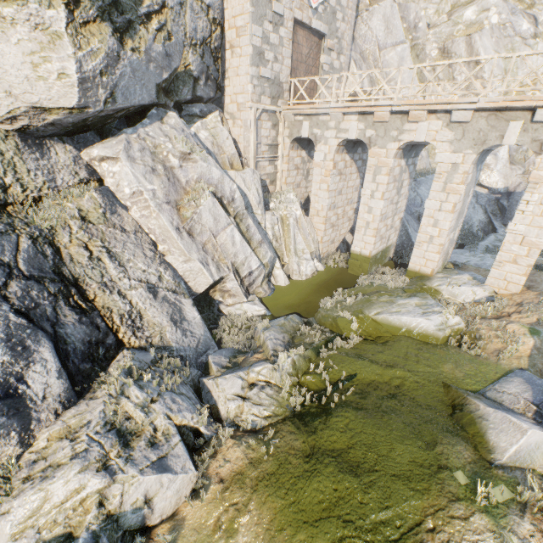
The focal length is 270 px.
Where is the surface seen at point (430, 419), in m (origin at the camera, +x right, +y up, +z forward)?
(3.68, -3.43, 6.29)

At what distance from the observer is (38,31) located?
7137 mm

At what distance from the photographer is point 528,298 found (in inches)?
405

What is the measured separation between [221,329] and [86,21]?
1048cm

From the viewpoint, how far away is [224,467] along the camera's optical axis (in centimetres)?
613

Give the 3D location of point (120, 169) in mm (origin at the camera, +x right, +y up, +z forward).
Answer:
(-5155, 3480, 9242)

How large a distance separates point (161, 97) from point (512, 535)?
14983 millimetres

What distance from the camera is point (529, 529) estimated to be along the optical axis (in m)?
4.46

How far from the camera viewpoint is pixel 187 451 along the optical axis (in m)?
6.08

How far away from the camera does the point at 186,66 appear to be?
37.9 feet

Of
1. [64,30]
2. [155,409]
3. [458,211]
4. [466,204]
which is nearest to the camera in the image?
[155,409]

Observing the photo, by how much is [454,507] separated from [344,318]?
18.7 feet

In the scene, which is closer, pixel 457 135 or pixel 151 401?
pixel 151 401

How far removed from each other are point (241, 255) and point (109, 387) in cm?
701

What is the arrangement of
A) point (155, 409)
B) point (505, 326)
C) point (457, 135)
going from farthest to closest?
1. point (457, 135)
2. point (505, 326)
3. point (155, 409)

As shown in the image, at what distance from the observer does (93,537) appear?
4.54m

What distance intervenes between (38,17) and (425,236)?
14847 millimetres

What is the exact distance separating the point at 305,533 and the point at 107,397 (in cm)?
464

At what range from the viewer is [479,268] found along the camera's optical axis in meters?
13.9

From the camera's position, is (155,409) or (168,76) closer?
(155,409)

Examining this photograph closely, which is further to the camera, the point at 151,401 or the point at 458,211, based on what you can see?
the point at 458,211

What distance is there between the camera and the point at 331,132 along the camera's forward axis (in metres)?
13.7
